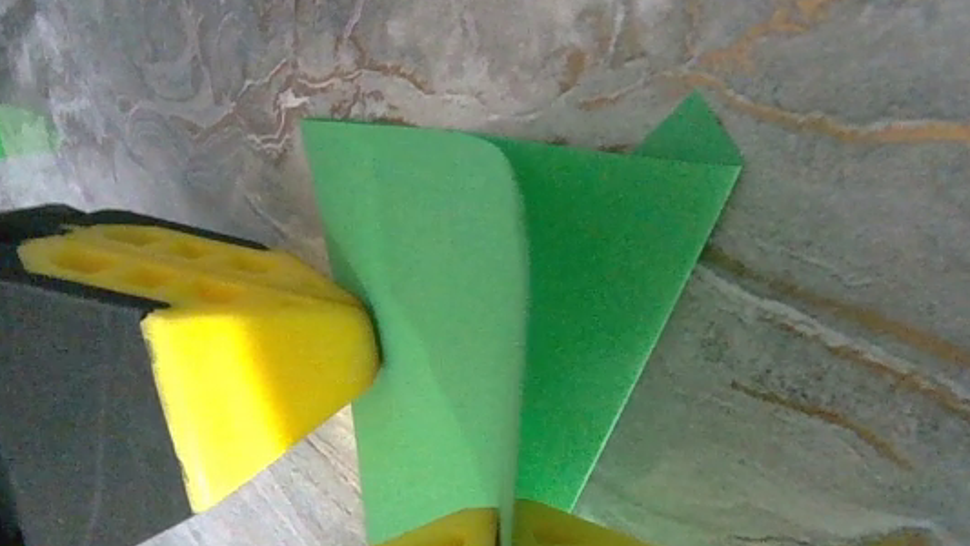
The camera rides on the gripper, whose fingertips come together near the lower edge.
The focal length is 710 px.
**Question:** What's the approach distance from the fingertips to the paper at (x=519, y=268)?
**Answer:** 1.8 cm

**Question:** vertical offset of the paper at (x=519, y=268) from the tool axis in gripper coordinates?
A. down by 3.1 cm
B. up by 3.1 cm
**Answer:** B

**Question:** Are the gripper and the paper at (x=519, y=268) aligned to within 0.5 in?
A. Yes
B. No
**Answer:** B

